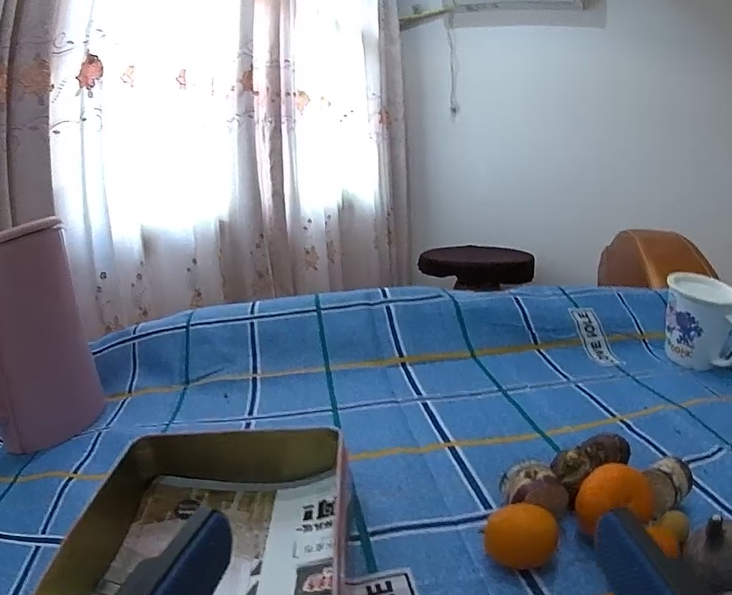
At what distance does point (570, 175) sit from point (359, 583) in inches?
100.55

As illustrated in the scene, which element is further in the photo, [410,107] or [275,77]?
[410,107]

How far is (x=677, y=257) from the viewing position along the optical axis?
48.39 inches

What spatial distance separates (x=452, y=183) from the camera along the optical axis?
8.518 ft

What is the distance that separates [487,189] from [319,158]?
1118 mm

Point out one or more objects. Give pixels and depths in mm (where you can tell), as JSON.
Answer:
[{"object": "open pink tin box", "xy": [228, 586]}, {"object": "white mug", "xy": [701, 330], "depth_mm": 389}, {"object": "pink kettle", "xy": [18, 344]}, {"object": "orange", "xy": [522, 536], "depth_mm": 180}, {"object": "stool", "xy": [475, 265], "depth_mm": 2077}]

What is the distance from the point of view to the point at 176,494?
0.260 metres

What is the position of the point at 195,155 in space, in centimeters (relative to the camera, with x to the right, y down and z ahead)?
(-53.3, -46.3, 125.9)

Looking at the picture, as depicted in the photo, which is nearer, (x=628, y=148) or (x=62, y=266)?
(x=62, y=266)

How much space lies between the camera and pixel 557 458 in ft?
0.787

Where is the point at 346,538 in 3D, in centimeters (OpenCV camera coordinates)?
(-1.2, 12.2, 19.9)

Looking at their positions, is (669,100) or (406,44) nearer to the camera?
(669,100)

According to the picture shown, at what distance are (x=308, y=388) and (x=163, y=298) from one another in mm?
981

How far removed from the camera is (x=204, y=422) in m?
0.367

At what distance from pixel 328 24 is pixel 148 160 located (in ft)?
3.985

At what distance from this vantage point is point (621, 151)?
211.6 centimetres

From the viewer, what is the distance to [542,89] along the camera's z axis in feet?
7.320

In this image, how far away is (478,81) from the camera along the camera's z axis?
7.826ft
